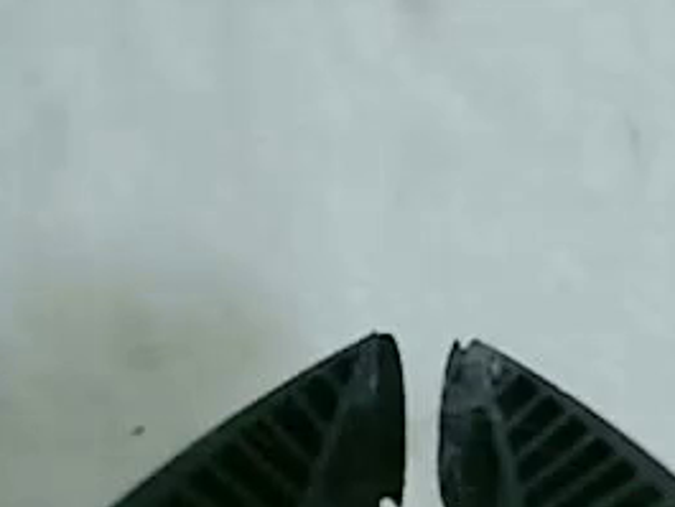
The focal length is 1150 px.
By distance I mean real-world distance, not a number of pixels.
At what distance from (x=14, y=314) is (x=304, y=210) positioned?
0.038 m

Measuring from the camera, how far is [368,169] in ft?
0.512

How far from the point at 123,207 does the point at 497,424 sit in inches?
2.32

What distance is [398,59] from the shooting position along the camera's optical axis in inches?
6.26

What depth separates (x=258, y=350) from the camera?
0.490 ft

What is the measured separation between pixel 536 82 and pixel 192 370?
6.3 cm

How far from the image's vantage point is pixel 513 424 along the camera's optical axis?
113mm

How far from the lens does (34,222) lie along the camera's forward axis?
145mm

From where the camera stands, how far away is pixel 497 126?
0.530 ft

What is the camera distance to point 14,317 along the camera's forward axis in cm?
14.3

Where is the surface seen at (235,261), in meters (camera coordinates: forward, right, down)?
(0.150, -0.013, 0.001)

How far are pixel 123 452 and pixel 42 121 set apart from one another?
4.2cm

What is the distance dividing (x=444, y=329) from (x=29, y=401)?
53mm

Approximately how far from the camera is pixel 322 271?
15.3cm

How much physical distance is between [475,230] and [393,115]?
0.019 m

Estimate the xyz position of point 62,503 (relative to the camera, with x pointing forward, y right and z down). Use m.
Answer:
(0.142, -0.032, 0.030)

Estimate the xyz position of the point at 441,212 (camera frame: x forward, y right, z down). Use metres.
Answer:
(0.158, 0.014, -0.006)

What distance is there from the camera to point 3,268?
0.144m
